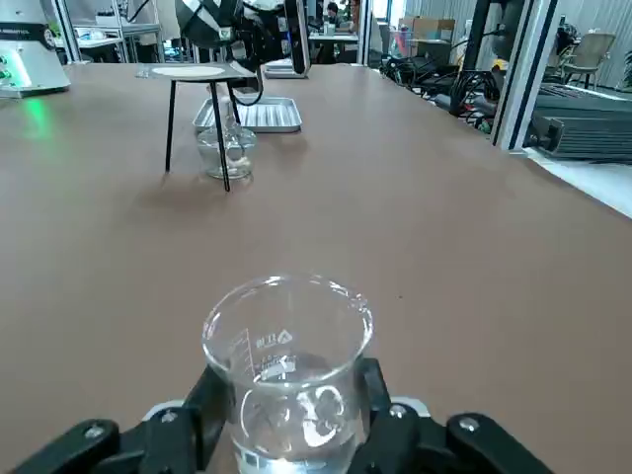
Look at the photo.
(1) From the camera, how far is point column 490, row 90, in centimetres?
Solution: That's 93.3 centimetres.
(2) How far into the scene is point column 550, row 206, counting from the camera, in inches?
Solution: About 18.1 inches from the camera.
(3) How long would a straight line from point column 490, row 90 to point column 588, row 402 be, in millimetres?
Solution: roughly 887 millimetres
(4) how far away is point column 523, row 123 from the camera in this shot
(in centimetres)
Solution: The depth is 60.7 centimetres.
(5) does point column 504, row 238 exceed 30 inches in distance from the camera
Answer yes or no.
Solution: no
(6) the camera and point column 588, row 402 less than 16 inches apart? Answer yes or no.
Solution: yes
